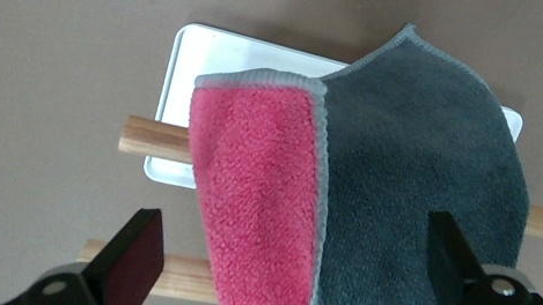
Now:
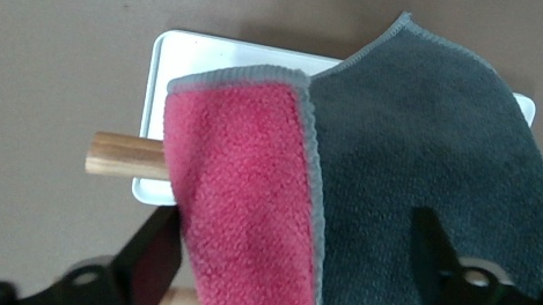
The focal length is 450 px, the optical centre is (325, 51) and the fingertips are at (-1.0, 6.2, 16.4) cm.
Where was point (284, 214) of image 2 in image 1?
[292, 202]
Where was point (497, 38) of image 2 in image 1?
[492, 54]
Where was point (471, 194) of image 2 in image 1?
[455, 197]
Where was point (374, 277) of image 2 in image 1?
[364, 263]
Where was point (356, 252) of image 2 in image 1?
[349, 239]
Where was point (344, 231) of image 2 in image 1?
[341, 220]
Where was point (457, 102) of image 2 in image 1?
[450, 112]
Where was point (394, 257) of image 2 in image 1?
[382, 246]
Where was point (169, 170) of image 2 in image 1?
[193, 155]
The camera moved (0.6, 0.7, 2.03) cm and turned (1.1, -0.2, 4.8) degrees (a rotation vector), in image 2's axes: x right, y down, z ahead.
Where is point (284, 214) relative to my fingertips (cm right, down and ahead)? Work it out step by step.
In image 1: (292, 202)
Lens distortion: small
Without the rotation = (292, 202) rotated by (-1.1, 0.2, -4.8) degrees = (307, 214)
Disparity in x = 307 - 284 = 23 px
Pixels from centre = 307 - 325 = -18 px
Depth = (focal length * move right - pixels from centre * move ahead) / disparity = (450 * 0.6 - (-18) * 2.03) / 23 = (270 - (-36.54)) / 23 = 306.54 / 23 = 13.3 cm
Right of the camera = (x - centre x) * depth / focal length = (284 - 325) * 13.3 / 450 = -1.2 cm
Down from the camera = (y - centre y) * depth / focal length = (214 - 51) * 13.3 / 450 = 4.8 cm
Offset = (right, down, depth) - fingertips = (-1.2, 4.8, 13.3) - (-1.0, 6.2, 16.4) = (-0.2, -1.4, -3.1) cm
If I closed now, would that point be between the fingertips? maybe
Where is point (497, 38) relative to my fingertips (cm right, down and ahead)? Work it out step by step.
In image 1: (492, 54)
Lens distortion: small
Without the rotation = (492, 54) rotated by (-1.1, 0.2, -4.8) degrees = (494, 49)
Disparity in y = 49 - 38 = 11 px
Pixels from centre = 49 - 51 = -2 px
Depth = (focal length * move down - pixels from centre * move ahead) / disparity = (450 * 0.7 - (-2) * 2.03) / 11 = (315 - (-4.06)) / 11 = 319.06 / 11 = 29.0 cm
Right of the camera = (x - centre x) * depth / focal length = (497 - 325) * 29.0 / 450 = 11.1 cm
Down from the camera = (y - centre y) * depth / focal length = (38 - 51) * 29.0 / 450 = -0.8 cm
Offset = (right, down, depth) - fingertips = (11.1, -0.8, 29.0) - (-1.0, 6.2, 16.4) = (12.1, -7.0, 12.6) cm
If I closed now, would that point be between the fingertips? no
